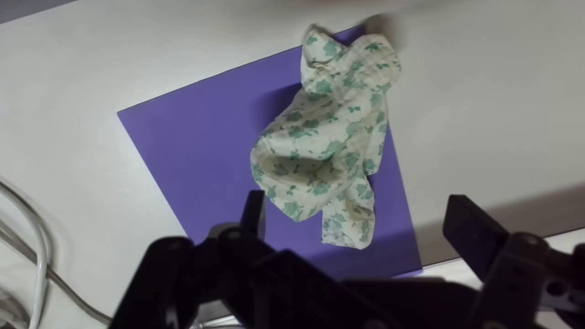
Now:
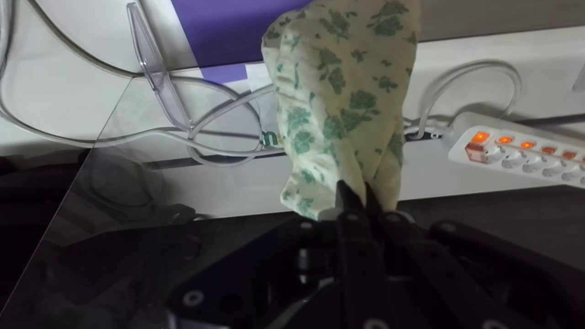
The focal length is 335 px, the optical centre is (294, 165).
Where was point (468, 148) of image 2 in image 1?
out of view
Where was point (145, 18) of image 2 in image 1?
hidden
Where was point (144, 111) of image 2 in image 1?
out of view
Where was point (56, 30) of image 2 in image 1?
[87, 307]
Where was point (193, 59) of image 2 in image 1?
[225, 308]
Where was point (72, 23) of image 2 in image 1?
[104, 298]
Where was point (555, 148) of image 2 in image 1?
out of view
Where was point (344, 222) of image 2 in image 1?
on the gripper
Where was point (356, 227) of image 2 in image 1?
on the gripper
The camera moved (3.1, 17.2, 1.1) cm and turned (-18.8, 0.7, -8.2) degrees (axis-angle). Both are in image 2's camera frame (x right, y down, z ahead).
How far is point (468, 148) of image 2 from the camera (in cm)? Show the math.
Match in image 1: out of view, so can't triangulate
Estimated depth: about 52.5 cm
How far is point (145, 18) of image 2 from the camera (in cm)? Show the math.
Match in image 1: hidden, so can't triangulate
Estimated depth: about 42.5 cm
